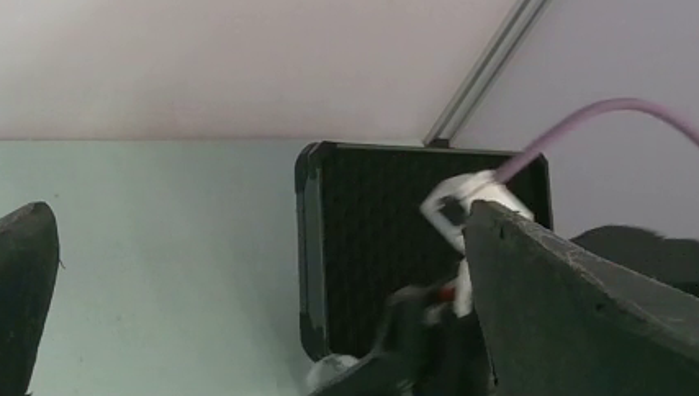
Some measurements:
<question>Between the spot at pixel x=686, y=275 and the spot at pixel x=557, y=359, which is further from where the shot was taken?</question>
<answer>Looks like the spot at pixel x=686, y=275.</answer>
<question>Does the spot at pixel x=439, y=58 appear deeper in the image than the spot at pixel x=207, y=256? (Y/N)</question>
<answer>Y</answer>
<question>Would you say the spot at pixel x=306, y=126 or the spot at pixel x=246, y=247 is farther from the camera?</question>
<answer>My answer is the spot at pixel x=306, y=126.</answer>
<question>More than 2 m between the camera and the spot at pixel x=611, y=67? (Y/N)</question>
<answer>N</answer>
